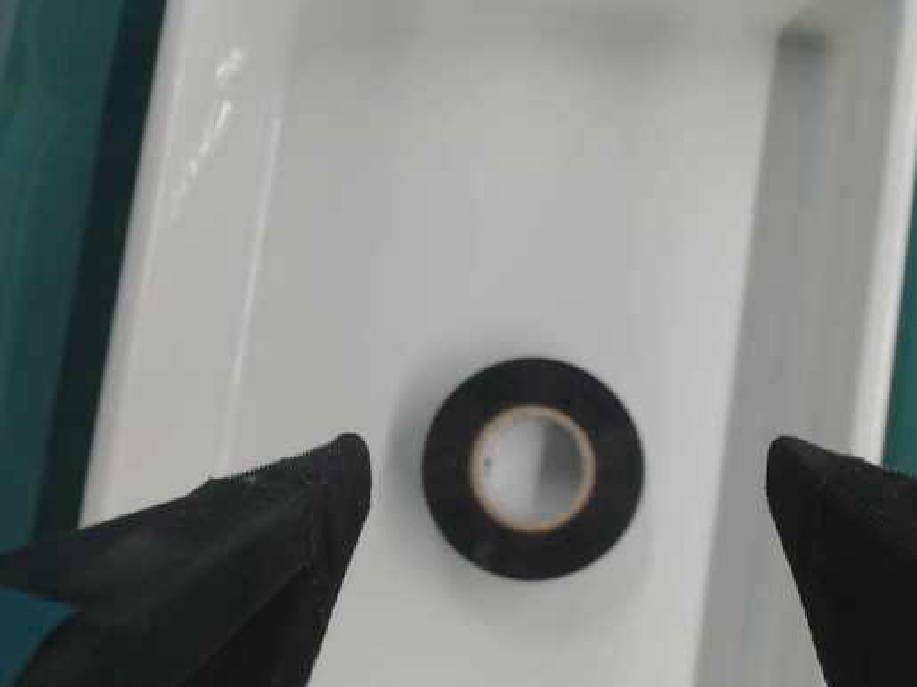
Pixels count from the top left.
How far back from the lens is the black tape roll? Use m. Tell me briefly.
Looking through the camera, the black tape roll is about 0.340 m away.
Does the black tape roll have a width larger than 0.03 m?
yes
